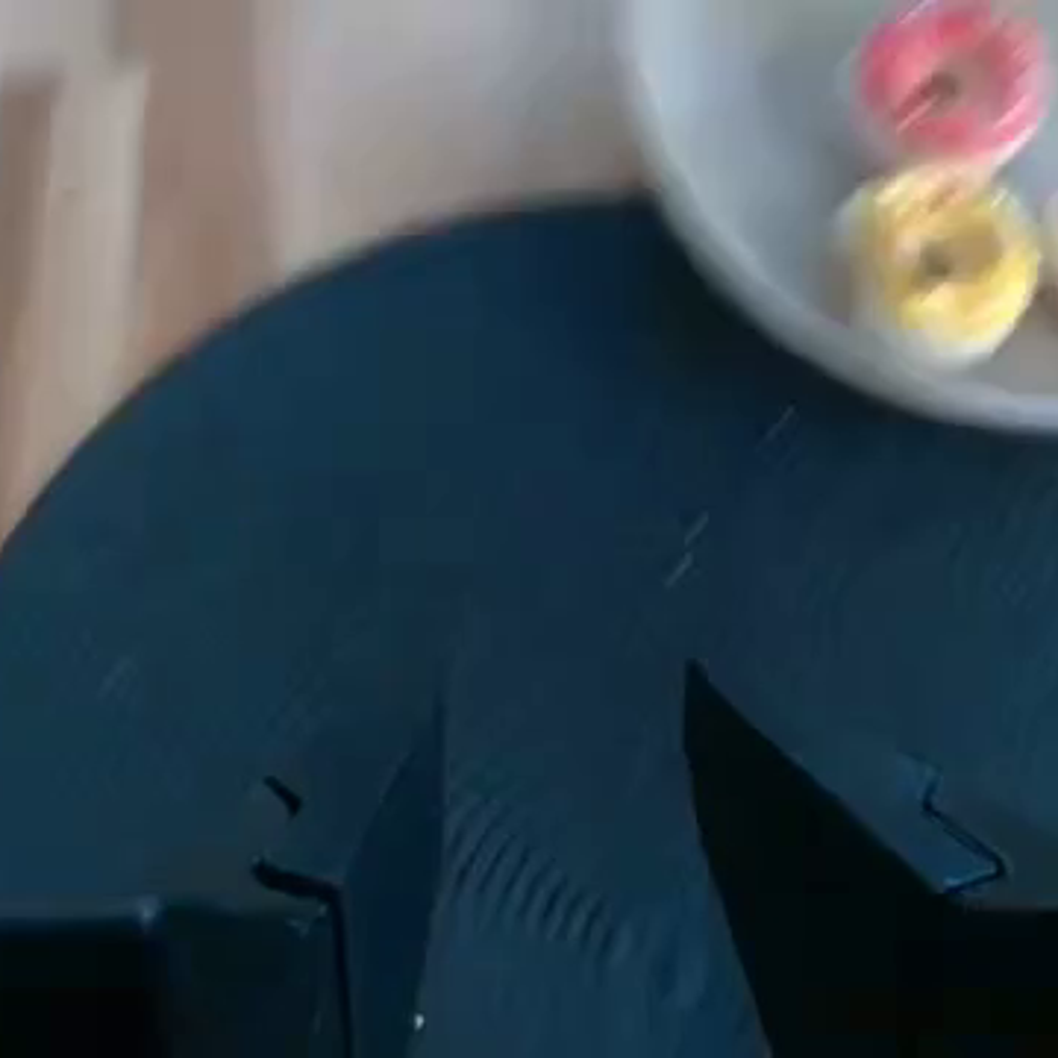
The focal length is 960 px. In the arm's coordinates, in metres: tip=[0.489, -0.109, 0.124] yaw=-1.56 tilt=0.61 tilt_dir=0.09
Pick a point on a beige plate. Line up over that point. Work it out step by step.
Beige plate: pixel (768, 280)
Going straight down, the gripper lands at: (564, 736)
Offset right in the image ≈ 0.047 m
Offset up in the image ≈ 0.096 m
Image right, in the arm's axes = (cos(yaw), sin(yaw)) = (cos(-1.56), sin(-1.56)) = (0.011, -1.000)
Image up, in the arm's axes = (-sin(yaw), cos(yaw)) = (1.000, 0.011)
Move = offset right * image right + offset up * image up = 0.047 * (0.011, -1.000) + 0.096 * (1.000, 0.011) = (0.097, -0.046) m
Target = tip + move = (0.489, -0.109) + (0.097, -0.046) = (0.586, -0.155) m
Distance to move = sqrt(0.097^2 + (-0.046)^2) = 0.107 m
Lined up to begin with (within 0.02 m)? 0.107 >= 0.02, so no
